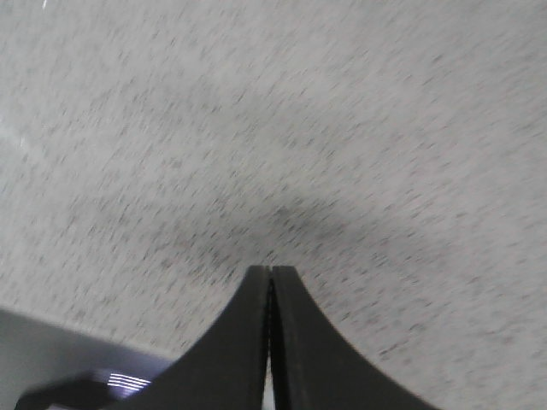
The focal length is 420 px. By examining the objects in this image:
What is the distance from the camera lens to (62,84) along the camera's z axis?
12.79 inches

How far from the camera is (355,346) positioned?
0.25 metres

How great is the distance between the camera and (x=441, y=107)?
0.31 metres

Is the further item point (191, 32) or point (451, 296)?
point (191, 32)

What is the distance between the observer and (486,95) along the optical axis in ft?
1.02

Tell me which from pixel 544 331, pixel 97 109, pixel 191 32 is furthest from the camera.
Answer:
pixel 191 32

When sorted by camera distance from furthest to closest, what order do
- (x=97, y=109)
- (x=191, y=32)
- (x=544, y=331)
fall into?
1. (x=191, y=32)
2. (x=97, y=109)
3. (x=544, y=331)

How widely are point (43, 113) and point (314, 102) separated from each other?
202mm

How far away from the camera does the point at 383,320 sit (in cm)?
25.5

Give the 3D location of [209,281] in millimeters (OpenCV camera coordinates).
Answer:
(-39, 55, 268)

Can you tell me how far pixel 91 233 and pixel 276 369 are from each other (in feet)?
0.73

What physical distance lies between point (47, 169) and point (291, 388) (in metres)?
0.29

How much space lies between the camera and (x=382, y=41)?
0.33 metres

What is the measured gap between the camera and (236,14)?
343mm

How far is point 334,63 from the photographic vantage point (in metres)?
0.32

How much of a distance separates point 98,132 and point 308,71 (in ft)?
0.54

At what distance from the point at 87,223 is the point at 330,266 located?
164 millimetres

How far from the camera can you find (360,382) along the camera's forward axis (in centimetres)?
6.4

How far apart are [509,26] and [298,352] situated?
1.150 ft

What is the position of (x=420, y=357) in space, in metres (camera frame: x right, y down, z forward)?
(0.087, 0.095, 0.248)

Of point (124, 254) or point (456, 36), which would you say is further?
point (456, 36)

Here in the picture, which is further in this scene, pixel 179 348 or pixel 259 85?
pixel 259 85

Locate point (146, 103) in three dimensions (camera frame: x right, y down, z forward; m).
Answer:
(-0.093, -0.069, 0.317)
